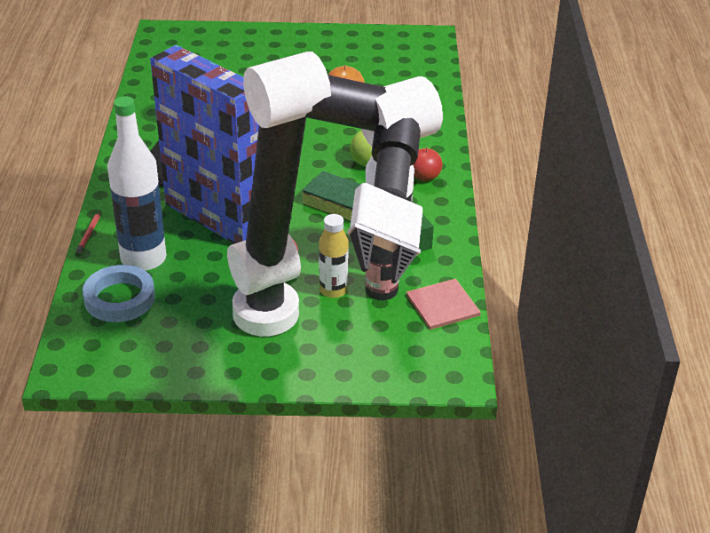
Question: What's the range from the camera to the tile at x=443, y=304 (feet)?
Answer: About 6.3 ft from the camera.

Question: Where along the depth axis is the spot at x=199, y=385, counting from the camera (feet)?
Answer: Its depth is about 5.8 ft.

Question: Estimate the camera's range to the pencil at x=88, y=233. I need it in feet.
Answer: Depth: 6.7 ft.

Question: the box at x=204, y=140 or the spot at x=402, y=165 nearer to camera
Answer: Going with the spot at x=402, y=165.

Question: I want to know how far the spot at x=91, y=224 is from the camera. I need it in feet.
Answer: Its depth is about 6.7 ft.

